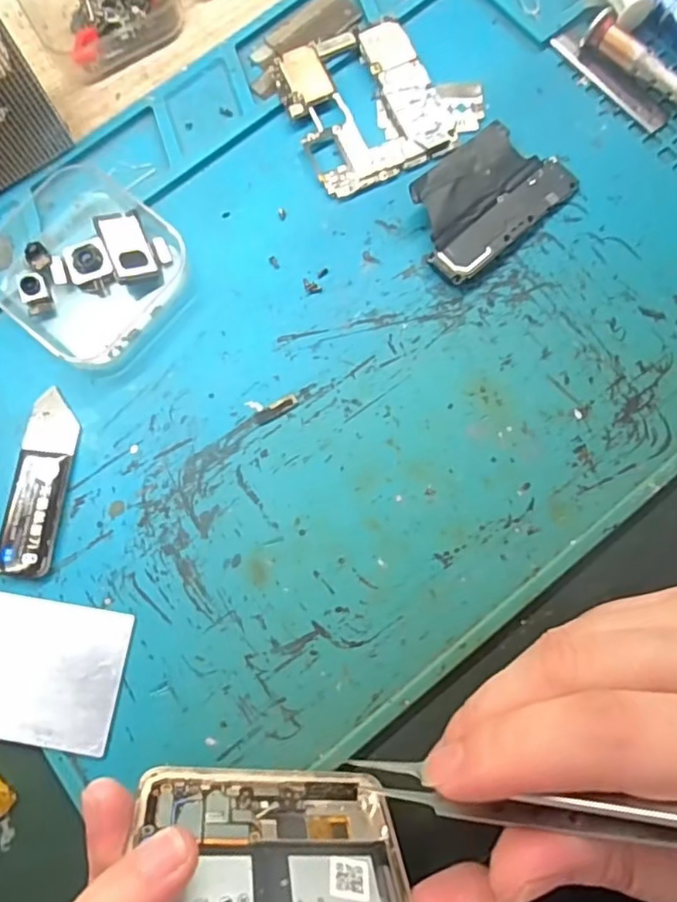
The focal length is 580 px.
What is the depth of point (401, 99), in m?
0.23
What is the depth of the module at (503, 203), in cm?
22.2
